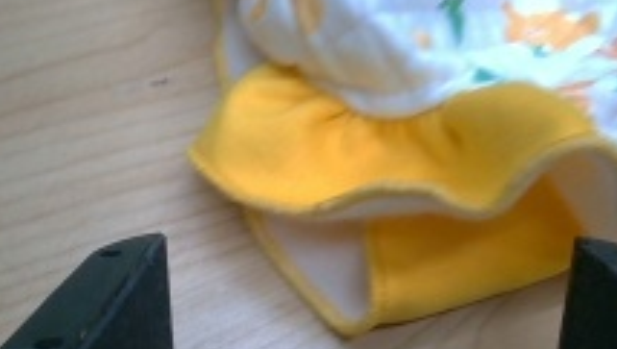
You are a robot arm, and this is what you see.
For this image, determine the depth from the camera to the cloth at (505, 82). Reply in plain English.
The cloth at (505, 82) sits 0.120 meters from the camera.

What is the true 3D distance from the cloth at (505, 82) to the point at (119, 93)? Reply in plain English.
Measured point to point, the cloth at (505, 82) and the point at (119, 93) are 0.105 meters apart.

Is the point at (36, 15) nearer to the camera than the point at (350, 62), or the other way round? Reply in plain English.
Between the point at (350, 62) and the point at (36, 15), the one closer to the camera is the point at (350, 62).

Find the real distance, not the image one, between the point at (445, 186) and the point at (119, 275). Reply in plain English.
The point at (445, 186) and the point at (119, 275) are 0.064 meters apart.

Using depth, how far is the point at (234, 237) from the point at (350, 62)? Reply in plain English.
Between the point at (234, 237) and the point at (350, 62), the distance is 0.048 meters.

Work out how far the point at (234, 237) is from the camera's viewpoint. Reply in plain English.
The point at (234, 237) has a depth from the camera of 0.146 meters.

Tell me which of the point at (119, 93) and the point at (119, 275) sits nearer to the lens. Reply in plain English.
Between the point at (119, 93) and the point at (119, 275), the one that comes first in depth is the point at (119, 275).

